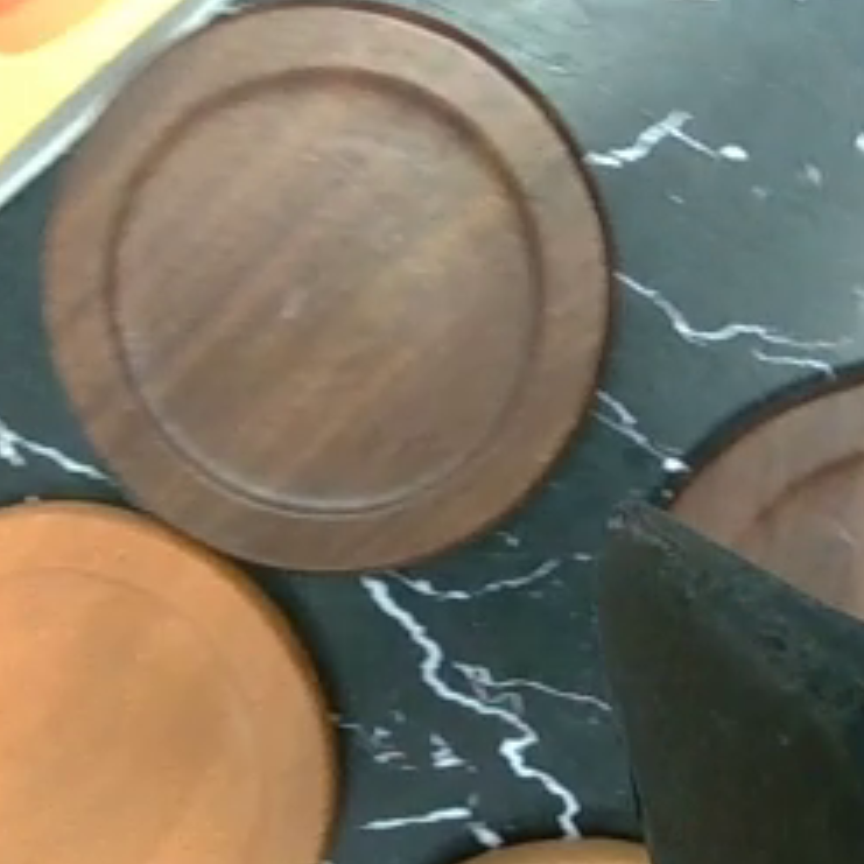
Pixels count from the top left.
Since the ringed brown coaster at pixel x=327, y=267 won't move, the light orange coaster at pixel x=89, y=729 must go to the right in the image to meet it.
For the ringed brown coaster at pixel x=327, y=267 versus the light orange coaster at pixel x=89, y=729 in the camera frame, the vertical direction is up.
